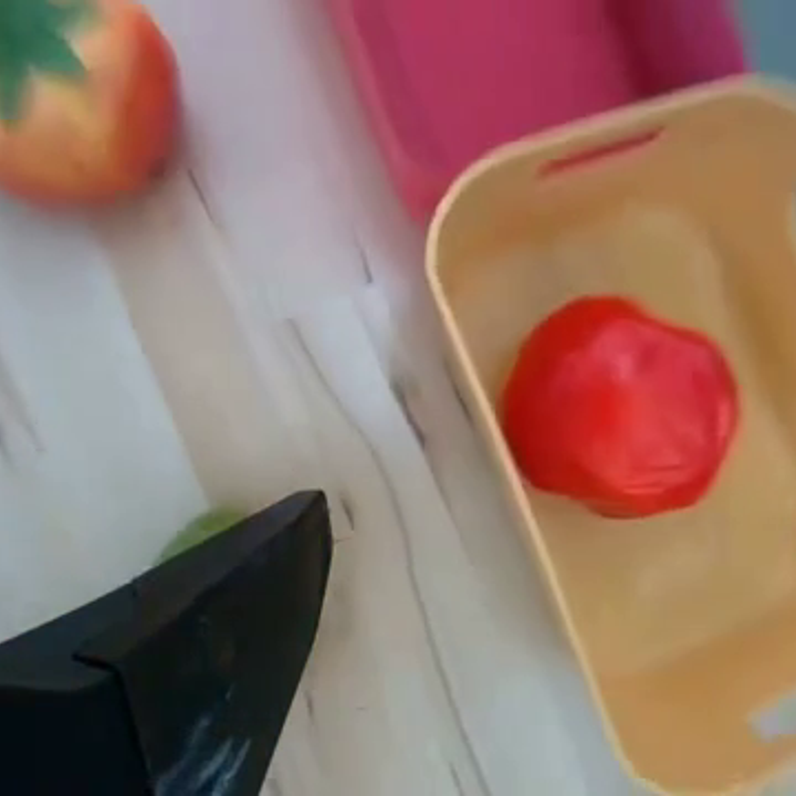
In the end effector's own frame, reaching the orange-yellow bin at <759, 642> takes a move of four inches right, five inches down and five inches forward.
